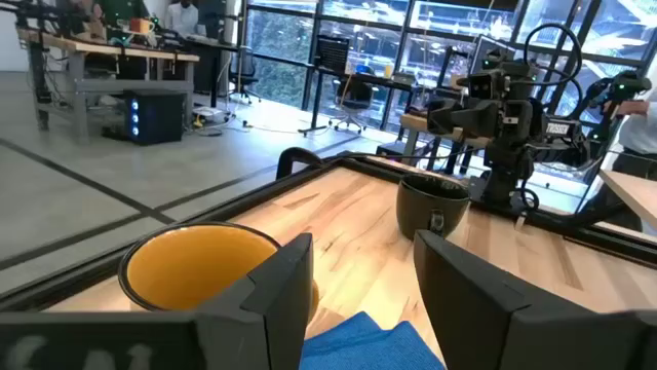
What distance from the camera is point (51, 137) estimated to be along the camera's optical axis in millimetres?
2946

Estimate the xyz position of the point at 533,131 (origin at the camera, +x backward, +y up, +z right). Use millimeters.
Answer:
(-633, 110, 387)

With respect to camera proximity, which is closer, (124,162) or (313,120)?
(124,162)

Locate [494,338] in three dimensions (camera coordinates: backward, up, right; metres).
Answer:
(-0.063, -0.029, 0.031)

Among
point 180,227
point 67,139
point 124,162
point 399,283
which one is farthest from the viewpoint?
point 67,139

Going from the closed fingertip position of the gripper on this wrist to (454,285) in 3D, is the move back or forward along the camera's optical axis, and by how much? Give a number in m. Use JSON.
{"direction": "back", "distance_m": 0.031}

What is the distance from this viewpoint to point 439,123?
554 millimetres

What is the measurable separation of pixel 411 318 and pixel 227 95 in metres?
5.156

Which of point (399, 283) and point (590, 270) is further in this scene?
point (590, 270)

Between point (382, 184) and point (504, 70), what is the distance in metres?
0.333

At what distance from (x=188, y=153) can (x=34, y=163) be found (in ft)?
3.721

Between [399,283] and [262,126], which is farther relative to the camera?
[262,126]

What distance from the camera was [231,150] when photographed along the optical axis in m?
3.501

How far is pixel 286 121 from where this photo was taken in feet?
16.209

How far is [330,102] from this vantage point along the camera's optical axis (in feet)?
15.836

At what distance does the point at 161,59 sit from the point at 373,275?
3731 millimetres

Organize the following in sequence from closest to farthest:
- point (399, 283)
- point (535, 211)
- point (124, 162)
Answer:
point (399, 283) → point (535, 211) → point (124, 162)

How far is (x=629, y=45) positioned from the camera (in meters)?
3.507

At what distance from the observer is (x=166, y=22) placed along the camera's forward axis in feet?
11.490

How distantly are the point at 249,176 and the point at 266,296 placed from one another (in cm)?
299.1

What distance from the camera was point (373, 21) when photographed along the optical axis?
4365mm

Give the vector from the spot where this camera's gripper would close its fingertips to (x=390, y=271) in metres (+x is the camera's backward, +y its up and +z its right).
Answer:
(-0.333, -0.092, 0.068)

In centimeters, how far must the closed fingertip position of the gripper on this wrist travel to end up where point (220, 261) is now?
21.2

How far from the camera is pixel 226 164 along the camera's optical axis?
309.9cm

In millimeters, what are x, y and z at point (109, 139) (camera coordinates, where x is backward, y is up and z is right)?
(-3168, 473, -2137)

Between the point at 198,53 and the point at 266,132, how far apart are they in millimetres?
1222

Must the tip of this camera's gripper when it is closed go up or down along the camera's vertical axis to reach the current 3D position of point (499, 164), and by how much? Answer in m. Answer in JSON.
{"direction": "up", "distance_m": 0.068}
